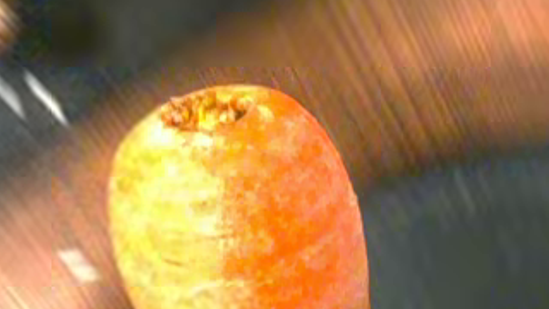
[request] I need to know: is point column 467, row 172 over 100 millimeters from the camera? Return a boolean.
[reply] true
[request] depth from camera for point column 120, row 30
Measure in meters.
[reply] Point column 120, row 30 sits about 0.156 meters away.
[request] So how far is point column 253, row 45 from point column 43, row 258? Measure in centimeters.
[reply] Somewhere around 8.7 centimeters.
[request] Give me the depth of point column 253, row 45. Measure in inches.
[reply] 6.5 inches from the camera.
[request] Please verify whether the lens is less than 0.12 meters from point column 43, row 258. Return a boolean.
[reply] false
